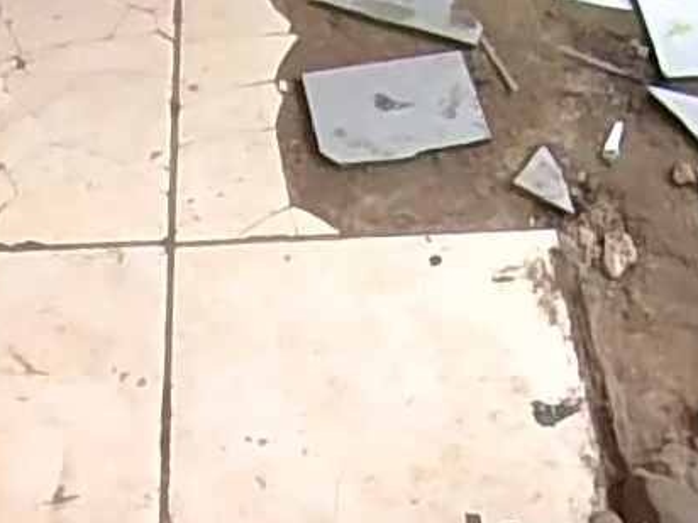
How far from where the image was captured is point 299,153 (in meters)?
1.08

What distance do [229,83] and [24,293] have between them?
31.7 cm

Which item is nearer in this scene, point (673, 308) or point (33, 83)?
point (673, 308)

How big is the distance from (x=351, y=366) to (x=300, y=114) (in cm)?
29.6

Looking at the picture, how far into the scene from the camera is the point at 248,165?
1070 millimetres

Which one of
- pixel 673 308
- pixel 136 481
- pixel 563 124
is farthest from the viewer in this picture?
pixel 563 124

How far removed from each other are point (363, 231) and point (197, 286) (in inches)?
6.87

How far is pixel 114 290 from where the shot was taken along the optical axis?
994 millimetres

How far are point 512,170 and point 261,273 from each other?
0.29 meters

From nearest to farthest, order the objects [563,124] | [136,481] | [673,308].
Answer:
[136,481] < [673,308] < [563,124]

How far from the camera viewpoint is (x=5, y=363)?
0.96 m

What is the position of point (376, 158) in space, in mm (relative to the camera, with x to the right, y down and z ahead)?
(29, -109, 1076)

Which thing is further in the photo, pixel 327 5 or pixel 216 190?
pixel 327 5

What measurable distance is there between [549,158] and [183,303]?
40.7 cm

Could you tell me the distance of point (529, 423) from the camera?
0.94 meters

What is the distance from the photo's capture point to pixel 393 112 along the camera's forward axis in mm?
1094

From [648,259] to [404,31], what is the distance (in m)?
0.37

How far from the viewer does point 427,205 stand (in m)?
1.05

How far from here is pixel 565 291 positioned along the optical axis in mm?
1002

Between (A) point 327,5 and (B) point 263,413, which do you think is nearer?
(B) point 263,413

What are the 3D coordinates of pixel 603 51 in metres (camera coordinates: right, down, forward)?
(0.287, -0.236, 1.150)

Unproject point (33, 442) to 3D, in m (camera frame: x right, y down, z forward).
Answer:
(-0.284, 0.163, 0.922)

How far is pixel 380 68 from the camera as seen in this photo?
112.4 centimetres
